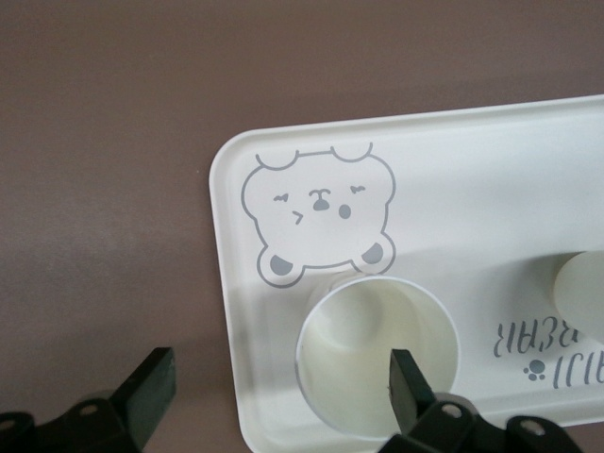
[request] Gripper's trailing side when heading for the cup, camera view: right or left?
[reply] Left
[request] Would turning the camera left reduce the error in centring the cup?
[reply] No
